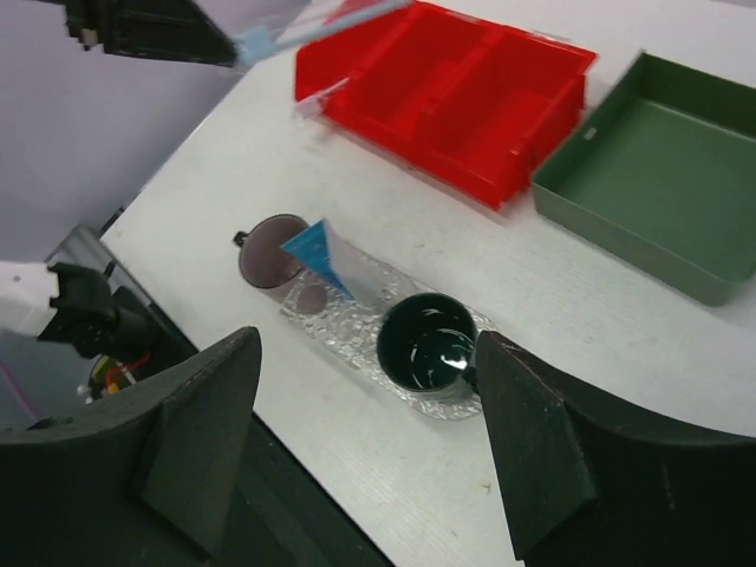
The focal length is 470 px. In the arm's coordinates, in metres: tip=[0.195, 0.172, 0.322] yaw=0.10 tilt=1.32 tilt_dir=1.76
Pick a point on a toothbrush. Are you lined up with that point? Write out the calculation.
Toothbrush: at (327, 32)
Going straight down, the gripper lands at: (493, 443)
Offset right in the image ≈ -0.064 m
Offset up in the image ≈ 0.277 m
Image right, in the arm's axes = (cos(yaw), sin(yaw)) = (cos(0.10), sin(0.10)) = (0.995, 0.100)
Image up, in the arm's axes = (-sin(yaw), cos(yaw)) = (-0.100, 0.995)
Move = offset right · image right + offset up · image up = -0.064 · (0.995, 0.100) + 0.277 · (-0.100, 0.995) = (-0.091, 0.269) m
Target = tip + move = (0.195, 0.172) + (-0.091, 0.269) = (0.104, 0.441) m
Length of the move = √((-0.091)² + 0.269²) = 0.284 m
Lined up (within 0.02 m)? 0.284 ≥ 0.02, so no
